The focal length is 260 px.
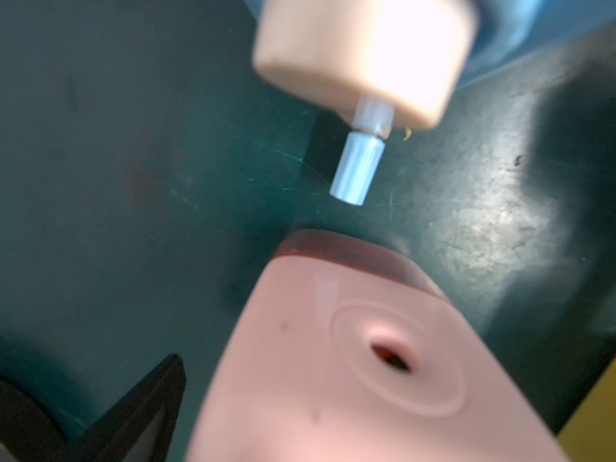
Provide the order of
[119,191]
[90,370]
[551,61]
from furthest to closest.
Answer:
1. [90,370]
2. [119,191]
3. [551,61]

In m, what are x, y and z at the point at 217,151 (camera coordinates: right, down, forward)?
(-0.034, -0.028, 0.096)

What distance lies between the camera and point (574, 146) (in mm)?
87

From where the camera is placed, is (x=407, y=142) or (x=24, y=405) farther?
(x=24, y=405)

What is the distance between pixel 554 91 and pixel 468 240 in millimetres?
50

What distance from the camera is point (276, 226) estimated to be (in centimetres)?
10.2

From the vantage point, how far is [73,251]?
112 millimetres

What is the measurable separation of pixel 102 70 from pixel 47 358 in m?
0.137

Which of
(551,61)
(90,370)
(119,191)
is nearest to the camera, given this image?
(551,61)

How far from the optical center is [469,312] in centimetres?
10.5

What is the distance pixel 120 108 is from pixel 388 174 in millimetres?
103

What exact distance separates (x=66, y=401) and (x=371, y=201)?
7.34 inches

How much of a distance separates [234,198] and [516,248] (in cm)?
10.6

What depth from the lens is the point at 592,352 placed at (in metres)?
0.105

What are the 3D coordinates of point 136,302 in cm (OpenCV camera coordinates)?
(-7.9, 3.1, 11.7)

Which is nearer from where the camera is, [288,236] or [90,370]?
[288,236]

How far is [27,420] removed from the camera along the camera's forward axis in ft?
0.431

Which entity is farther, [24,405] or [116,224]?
[24,405]

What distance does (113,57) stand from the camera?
0.090 meters

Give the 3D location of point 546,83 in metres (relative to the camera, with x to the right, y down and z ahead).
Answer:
(0.074, -0.043, 0.082)

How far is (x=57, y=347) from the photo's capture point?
12.8 cm

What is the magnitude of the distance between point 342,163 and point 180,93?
0.065 metres

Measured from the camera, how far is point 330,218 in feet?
0.327
